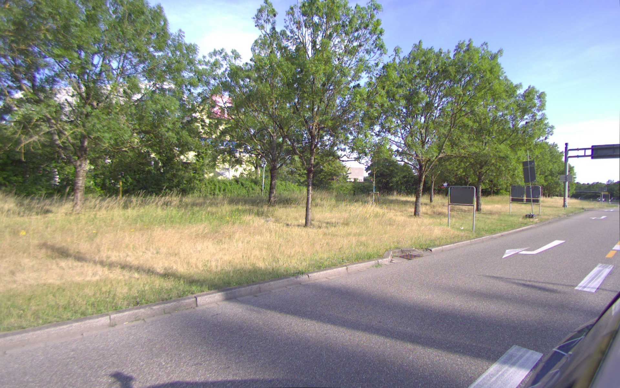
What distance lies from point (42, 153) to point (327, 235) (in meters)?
23.9

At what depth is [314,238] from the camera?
8.97 metres

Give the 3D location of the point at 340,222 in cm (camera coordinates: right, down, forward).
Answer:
(152, 135, 1394)

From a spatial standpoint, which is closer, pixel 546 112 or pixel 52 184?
pixel 546 112

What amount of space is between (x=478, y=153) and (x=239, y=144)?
1516 centimetres

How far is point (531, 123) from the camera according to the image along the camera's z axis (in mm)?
23391

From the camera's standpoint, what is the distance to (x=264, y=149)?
2016 cm

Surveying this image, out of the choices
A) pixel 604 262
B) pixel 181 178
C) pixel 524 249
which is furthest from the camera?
pixel 181 178

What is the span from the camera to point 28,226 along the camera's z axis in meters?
8.90

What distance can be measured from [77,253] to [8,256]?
116 centimetres

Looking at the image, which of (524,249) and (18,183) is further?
(18,183)

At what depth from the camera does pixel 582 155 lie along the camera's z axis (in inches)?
1465

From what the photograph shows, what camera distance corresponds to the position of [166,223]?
1098 cm

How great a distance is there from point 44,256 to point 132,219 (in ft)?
14.9

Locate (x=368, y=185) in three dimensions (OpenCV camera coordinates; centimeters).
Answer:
(879, -59, 4458)

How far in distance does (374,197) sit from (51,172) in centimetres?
2538

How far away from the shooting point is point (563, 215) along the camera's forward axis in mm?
21262

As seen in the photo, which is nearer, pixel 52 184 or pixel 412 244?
pixel 412 244

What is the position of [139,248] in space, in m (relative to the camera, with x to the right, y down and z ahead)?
(-4.02, 1.35, 7.77)

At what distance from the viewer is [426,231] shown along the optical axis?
35.6ft

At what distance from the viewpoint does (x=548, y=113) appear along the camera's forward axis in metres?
19.9

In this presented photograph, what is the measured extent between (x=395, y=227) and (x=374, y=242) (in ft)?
13.2

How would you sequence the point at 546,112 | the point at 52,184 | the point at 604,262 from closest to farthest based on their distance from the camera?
the point at 604,262
the point at 546,112
the point at 52,184
